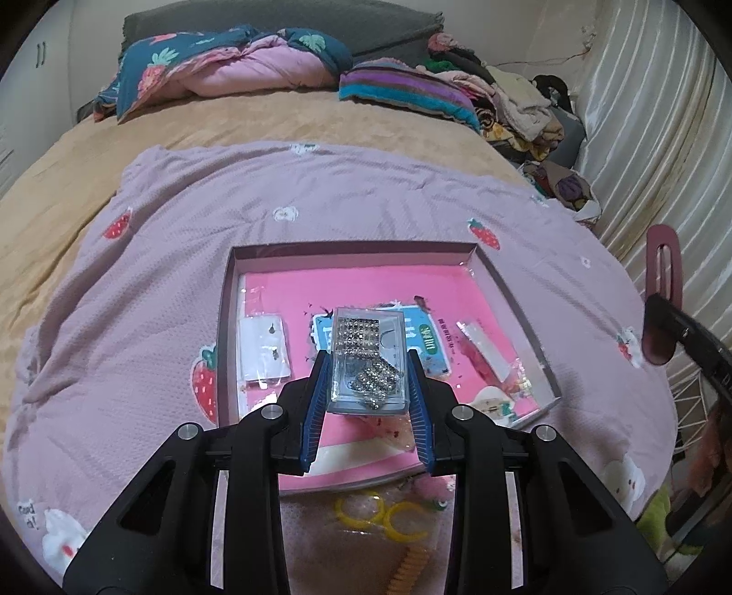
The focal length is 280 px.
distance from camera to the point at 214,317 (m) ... 0.245
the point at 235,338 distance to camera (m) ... 0.233
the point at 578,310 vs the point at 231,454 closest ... point at 231,454
